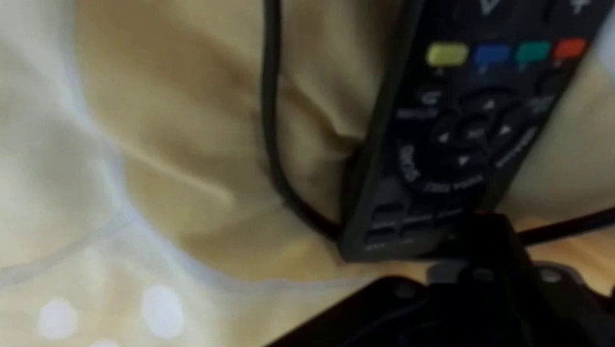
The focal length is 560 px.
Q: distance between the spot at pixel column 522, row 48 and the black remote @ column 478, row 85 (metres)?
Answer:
0.01 metres.
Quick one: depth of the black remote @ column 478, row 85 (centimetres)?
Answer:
11 centimetres.
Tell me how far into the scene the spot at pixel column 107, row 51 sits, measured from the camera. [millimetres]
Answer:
125 millimetres.
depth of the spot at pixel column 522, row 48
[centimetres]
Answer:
11 centimetres.
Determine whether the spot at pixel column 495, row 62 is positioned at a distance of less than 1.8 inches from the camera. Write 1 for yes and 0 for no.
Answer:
0
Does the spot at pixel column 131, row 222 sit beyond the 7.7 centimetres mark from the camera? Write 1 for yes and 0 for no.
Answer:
1
